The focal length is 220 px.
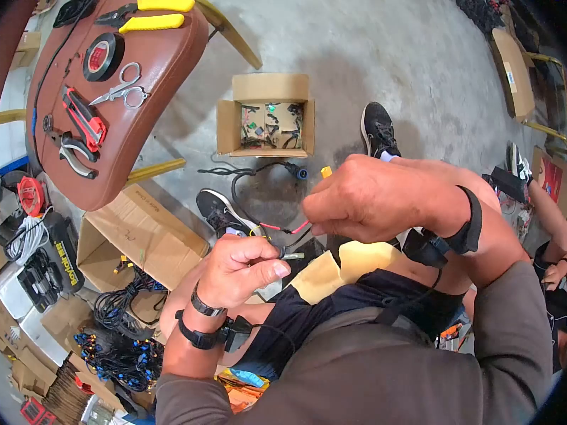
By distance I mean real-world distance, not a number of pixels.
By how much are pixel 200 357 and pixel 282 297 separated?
27.2 cm

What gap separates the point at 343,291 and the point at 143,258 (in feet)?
1.72

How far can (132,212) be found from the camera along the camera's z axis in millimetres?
550

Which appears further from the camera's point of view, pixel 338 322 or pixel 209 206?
pixel 209 206

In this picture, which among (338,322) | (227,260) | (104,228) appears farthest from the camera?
(104,228)

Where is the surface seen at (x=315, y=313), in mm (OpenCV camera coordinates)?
(74, 220, 439)

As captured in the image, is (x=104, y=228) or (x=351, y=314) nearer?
(x=351, y=314)

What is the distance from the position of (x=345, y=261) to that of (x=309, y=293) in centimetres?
12.1

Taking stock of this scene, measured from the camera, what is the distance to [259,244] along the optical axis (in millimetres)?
235

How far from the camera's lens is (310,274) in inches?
20.89

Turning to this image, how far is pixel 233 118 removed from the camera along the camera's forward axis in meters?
0.53

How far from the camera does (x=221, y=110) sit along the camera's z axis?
48.1 cm

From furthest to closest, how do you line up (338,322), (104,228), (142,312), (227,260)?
(142,312) → (104,228) → (338,322) → (227,260)

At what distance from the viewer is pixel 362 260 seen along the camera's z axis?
1.531 feet

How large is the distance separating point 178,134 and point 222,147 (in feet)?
0.88

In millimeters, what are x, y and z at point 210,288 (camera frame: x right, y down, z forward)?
(-81, 86, 226)

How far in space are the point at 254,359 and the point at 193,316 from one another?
0.20 meters

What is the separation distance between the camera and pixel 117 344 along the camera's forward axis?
82.7 centimetres

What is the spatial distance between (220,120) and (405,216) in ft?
1.54

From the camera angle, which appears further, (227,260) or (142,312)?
(142,312)

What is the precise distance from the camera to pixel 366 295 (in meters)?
0.40

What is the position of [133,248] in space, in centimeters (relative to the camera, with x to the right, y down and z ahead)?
(-42.0, 10.2, 50.1)

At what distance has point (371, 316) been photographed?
0.34 metres
